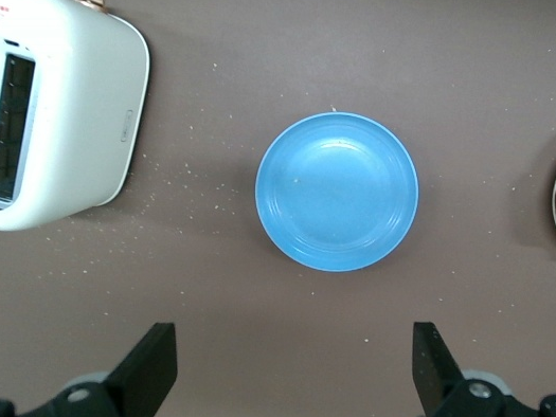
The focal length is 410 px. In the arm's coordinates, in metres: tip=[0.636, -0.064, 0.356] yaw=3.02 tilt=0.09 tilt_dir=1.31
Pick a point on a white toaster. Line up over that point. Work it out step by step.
White toaster: at (65, 66)
Going straight down, the gripper lands at: (316, 176)
Offset right in the picture ~ -0.208 m
Offset up in the picture ~ 0.127 m
Picture right, in the arm's axes = (cos(yaw), sin(yaw)) = (cos(3.02), sin(3.02)) = (-0.993, 0.121)
Picture up, in the arm's axes = (-sin(yaw), cos(yaw)) = (-0.121, -0.993)
Move = offset right * picture right + offset up * picture up = -0.208 * (-0.993, 0.121) + 0.127 * (-0.121, -0.993) = (0.191, -0.151) m
Target = tip + move = (0.636, -0.064) + (0.191, -0.151) = (0.827, -0.215) m
Distance to move = sqrt(0.191**2 + (-0.151)**2) = 0.243 m
Lined up before moving (within 0.02 m)? 0.243 >= 0.02, so no
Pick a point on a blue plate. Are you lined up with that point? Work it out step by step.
Blue plate: at (337, 185)
Going straight down, the gripper lands at: (316, 176)
Offset right in the picture ~ 0.025 m
Offset up in the picture ~ -0.012 m
Picture right, in the arm's axes = (cos(yaw), sin(yaw)) = (cos(3.02), sin(3.02)) = (-0.993, 0.121)
Picture up, in the arm's axes = (-sin(yaw), cos(yaw)) = (-0.121, -0.993)
Move = offset right * picture right + offset up * picture up = 0.025 * (-0.993, 0.121) + (-0.012) * (-0.121, -0.993) = (-0.023, 0.015) m
Target = tip + move = (0.636, -0.064) + (-0.023, 0.015) = (0.613, -0.049) m
Distance to move = sqrt((-0.023)**2 + 0.015**2) = 0.027 m
Lined up (within 0.02 m)? 0.027 >= 0.02, so no
